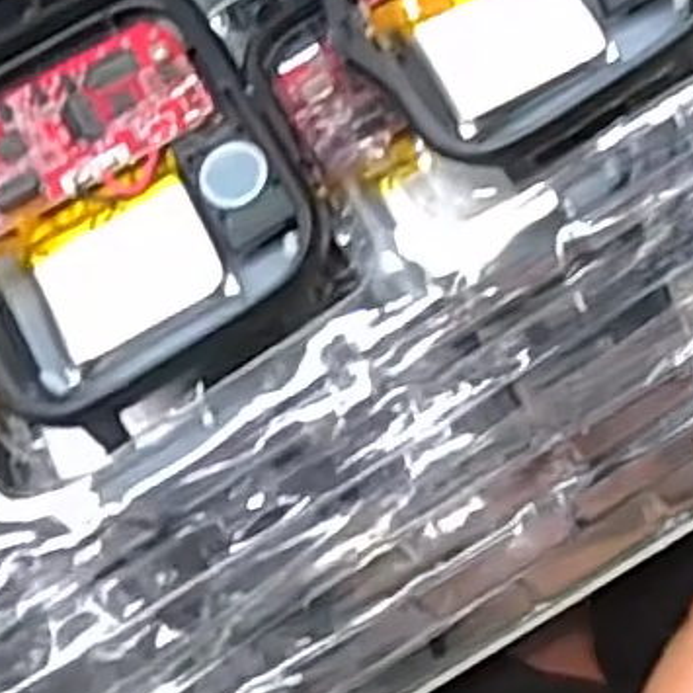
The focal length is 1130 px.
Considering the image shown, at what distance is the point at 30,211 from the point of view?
127 millimetres

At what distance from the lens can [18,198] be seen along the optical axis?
12.7 centimetres

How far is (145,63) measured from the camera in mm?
129

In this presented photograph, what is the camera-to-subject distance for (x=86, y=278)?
128 mm

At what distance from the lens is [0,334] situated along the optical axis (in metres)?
0.13

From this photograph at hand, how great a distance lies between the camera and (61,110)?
0.13 m

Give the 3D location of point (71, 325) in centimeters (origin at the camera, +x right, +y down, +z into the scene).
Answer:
(-2.9, -0.3, 12.6)

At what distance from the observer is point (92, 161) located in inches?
5.00

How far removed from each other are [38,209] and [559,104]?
0.06 meters

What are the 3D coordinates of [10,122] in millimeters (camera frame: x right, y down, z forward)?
(-37, -25, 129)

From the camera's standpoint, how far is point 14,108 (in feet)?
0.42

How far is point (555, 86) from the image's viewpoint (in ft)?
0.38

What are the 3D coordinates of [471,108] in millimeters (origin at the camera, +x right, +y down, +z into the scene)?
(13, -26, 118)
